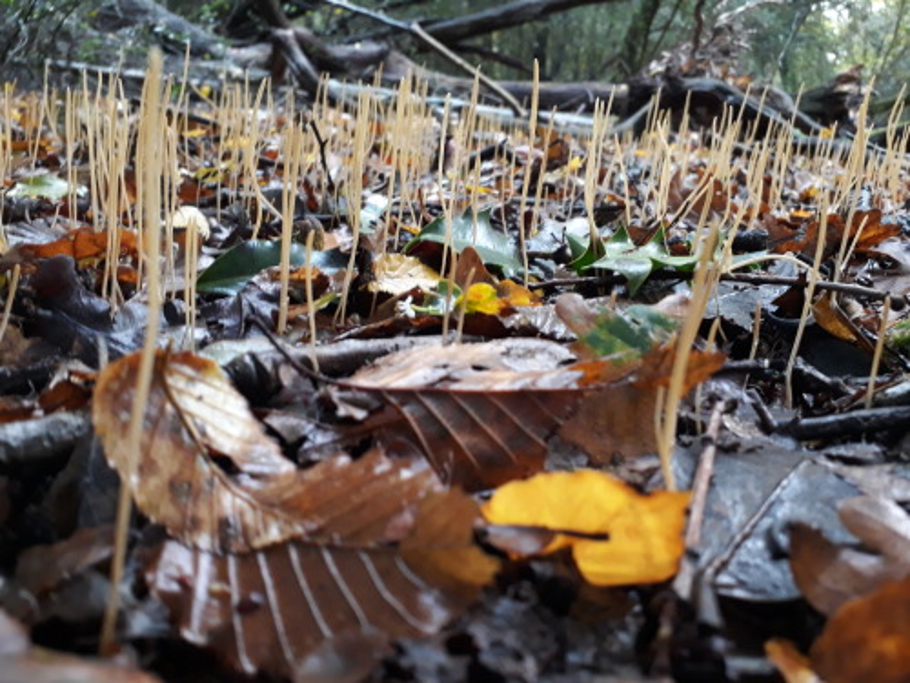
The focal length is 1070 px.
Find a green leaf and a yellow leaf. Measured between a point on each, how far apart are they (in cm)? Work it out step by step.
Green leaf: pixel (257, 263), depth: about 29.8 cm
Yellow leaf: pixel (599, 523), depth: about 16.6 cm
Gap across the image: about 9.2 cm
Depth gap = 29.8 - 16.6 = 13.2 cm
Distance = sqrt(gap across the image^2 + depth gap^2) = sqrt(9.2^2 + 13.2^2) = 16.1 cm
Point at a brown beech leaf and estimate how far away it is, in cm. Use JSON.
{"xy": [515, 405], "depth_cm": 19.5}
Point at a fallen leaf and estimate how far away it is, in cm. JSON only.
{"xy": [235, 465], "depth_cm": 18.7}
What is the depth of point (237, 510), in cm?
17.3
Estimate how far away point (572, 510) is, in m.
0.17
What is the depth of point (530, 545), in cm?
16.8
